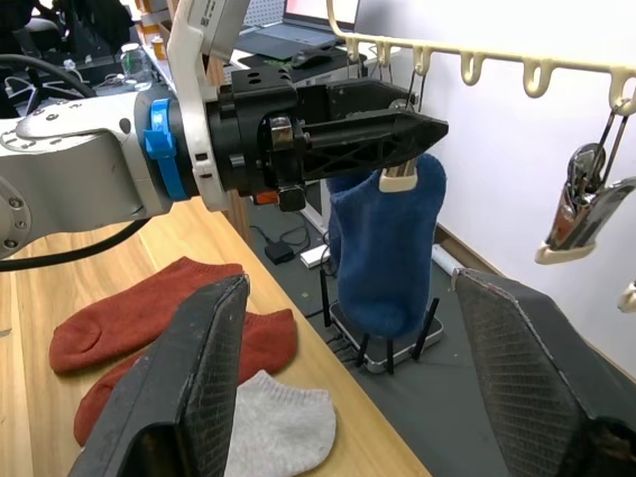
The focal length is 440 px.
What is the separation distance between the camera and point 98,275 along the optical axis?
0.490 meters

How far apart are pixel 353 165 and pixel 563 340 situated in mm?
160

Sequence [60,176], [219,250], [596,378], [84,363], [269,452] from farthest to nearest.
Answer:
[219,250] > [84,363] > [269,452] > [60,176] > [596,378]

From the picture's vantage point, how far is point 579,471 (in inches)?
2.41

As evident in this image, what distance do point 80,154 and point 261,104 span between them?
82mm

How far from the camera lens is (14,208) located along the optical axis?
0.190 metres

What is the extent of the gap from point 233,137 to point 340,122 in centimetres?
5.0

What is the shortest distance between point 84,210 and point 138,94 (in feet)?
0.198

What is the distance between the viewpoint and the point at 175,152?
20.1cm

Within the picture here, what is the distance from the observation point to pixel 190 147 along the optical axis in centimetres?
19.7

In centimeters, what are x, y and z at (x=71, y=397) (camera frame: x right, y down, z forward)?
(-21.1, 13.6, 36.7)

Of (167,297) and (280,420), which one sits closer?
(280,420)

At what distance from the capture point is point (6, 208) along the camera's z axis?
0.188m

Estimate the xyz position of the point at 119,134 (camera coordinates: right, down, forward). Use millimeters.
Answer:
(-87, -46, 190)

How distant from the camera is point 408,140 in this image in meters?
0.213

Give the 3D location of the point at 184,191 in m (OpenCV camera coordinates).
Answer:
(-0.067, -0.023, 0.218)

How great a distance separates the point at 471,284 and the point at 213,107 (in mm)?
153

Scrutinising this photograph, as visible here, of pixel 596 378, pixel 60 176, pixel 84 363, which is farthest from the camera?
pixel 84 363

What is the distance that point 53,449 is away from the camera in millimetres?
332

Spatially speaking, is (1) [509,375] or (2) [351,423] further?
(2) [351,423]

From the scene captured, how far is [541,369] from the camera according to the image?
6.7cm

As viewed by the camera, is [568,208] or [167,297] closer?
[568,208]

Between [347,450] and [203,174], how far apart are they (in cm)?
23.3
